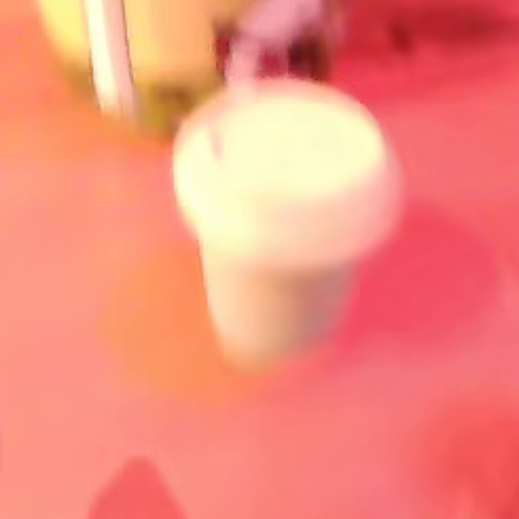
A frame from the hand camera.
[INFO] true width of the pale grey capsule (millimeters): 35
